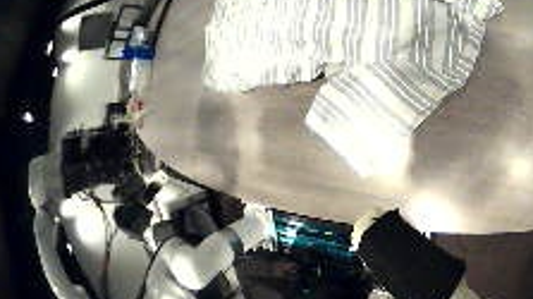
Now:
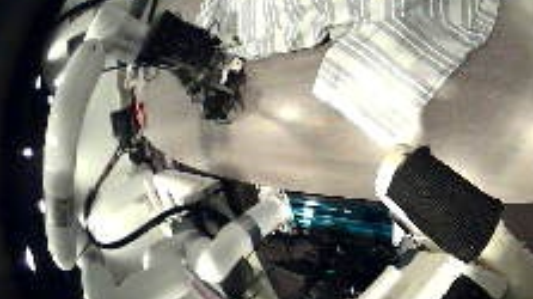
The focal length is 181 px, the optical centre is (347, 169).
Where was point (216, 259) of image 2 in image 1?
[194, 270]
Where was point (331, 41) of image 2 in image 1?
[325, 78]
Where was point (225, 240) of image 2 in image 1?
[205, 253]
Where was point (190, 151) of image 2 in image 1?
[180, 159]
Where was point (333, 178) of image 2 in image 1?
[317, 201]
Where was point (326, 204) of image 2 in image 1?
[308, 225]
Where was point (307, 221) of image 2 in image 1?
[289, 240]
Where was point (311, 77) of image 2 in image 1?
[305, 109]
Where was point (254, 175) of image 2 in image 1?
[242, 191]
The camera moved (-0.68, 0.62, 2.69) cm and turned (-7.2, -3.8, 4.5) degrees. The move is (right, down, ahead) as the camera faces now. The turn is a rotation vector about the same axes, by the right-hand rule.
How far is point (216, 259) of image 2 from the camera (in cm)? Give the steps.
Same point in image 1: (194, 270)
Lens distortion: too large to triangulate
Depth by eye ≈ 32.3 cm
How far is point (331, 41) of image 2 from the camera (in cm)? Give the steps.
Same point in image 1: (325, 78)
Lens distortion: too large to triangulate
Depth by eye ≈ 26.5 cm
